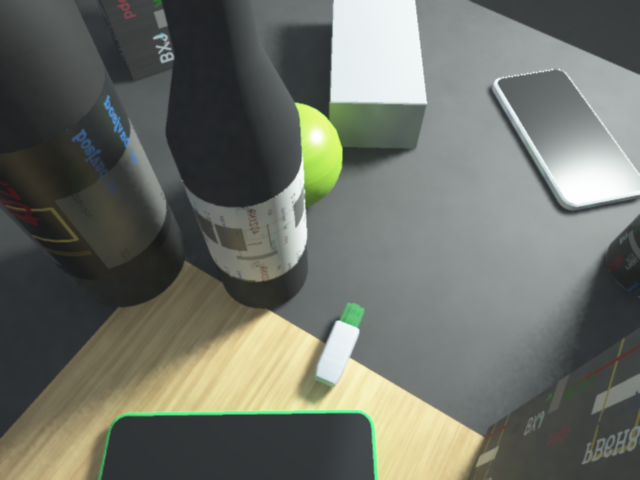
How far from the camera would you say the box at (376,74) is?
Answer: 37 cm
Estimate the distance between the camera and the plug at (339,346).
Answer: 29 cm
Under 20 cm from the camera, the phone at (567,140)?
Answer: no
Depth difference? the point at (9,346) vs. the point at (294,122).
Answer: 10 cm
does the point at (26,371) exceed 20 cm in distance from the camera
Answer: yes
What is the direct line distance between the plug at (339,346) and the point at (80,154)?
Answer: 17 cm
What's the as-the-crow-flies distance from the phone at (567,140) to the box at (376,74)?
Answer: 16 cm
